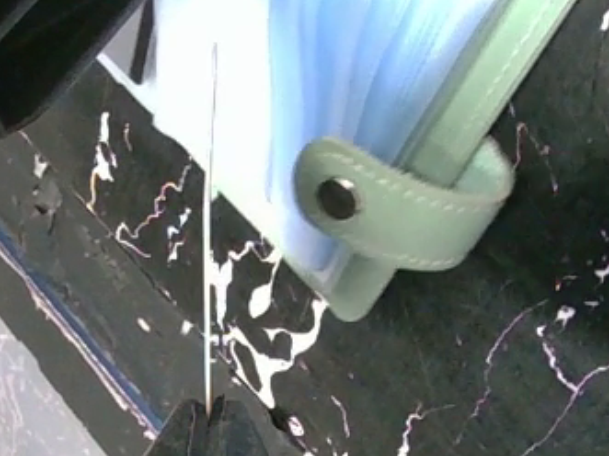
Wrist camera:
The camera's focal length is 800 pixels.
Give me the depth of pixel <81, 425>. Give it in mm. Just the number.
367
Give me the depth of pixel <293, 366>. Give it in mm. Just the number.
236
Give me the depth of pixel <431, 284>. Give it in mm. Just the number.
189
